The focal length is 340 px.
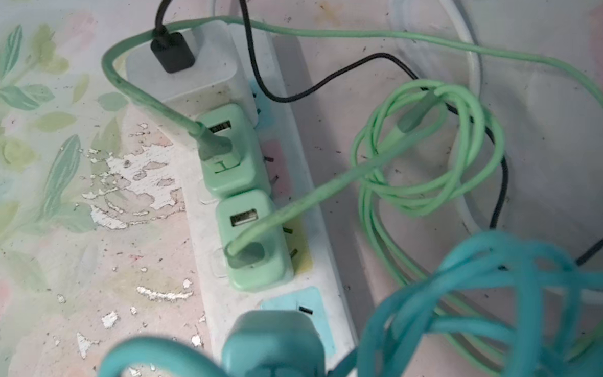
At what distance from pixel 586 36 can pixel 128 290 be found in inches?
13.27

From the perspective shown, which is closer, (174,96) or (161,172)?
(174,96)

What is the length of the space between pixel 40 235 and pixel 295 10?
0.820 feet

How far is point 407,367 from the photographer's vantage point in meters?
0.078

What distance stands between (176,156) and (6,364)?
0.182m

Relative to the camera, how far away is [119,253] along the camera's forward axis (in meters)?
0.233

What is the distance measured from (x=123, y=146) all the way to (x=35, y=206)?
8.3cm

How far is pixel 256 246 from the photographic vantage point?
0.482ft

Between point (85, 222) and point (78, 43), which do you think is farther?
point (78, 43)

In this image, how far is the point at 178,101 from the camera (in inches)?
6.28

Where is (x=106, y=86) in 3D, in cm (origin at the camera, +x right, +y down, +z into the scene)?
(-15.9, -7.7, 26.5)

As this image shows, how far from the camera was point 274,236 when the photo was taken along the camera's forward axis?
0.497 ft

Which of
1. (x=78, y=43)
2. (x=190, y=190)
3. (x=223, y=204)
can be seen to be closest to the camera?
(x=223, y=204)

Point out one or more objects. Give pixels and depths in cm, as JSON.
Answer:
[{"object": "teal plug", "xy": [271, 345], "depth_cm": 8.1}]

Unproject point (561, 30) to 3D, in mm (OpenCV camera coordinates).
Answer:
(165, -96, 241)

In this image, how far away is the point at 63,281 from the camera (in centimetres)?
23.2

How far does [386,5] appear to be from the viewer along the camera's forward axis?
256mm

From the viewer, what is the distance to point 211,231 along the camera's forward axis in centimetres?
20.0
